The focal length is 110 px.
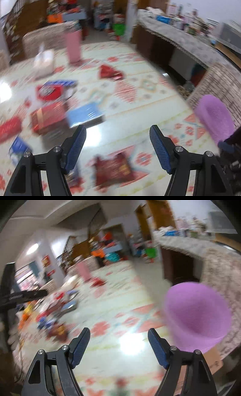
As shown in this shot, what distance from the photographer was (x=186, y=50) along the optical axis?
0.916 meters

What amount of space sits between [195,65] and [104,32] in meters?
3.052

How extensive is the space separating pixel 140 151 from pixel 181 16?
75.96 inches

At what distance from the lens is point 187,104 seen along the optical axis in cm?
34.9

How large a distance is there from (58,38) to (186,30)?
1.260 meters

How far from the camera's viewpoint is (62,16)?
184.8 cm

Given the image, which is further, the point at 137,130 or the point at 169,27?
the point at 169,27

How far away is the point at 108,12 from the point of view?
2.987 metres

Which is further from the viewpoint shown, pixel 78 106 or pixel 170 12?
pixel 170 12

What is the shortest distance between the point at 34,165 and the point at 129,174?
183 mm

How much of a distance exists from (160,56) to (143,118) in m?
1.591

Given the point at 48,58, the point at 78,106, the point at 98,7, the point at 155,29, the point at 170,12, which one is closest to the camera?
the point at 78,106

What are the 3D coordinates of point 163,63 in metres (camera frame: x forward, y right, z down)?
(1.763, 0.755, -0.586)

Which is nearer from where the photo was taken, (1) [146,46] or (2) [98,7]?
(1) [146,46]

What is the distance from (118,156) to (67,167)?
0.501 feet

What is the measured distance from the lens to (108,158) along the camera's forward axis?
21.6cm

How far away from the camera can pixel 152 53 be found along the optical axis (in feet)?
4.938

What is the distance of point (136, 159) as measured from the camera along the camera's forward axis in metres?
0.220

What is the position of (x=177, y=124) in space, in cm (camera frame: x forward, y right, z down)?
(29.0, 16.9, 7.8)

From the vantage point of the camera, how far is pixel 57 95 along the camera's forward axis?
0.838 feet

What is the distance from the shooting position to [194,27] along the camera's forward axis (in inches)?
34.18

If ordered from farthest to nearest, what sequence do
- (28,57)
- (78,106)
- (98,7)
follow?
1. (98,7)
2. (28,57)
3. (78,106)

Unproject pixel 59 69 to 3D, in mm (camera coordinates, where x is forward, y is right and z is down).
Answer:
(413, -262, -120)
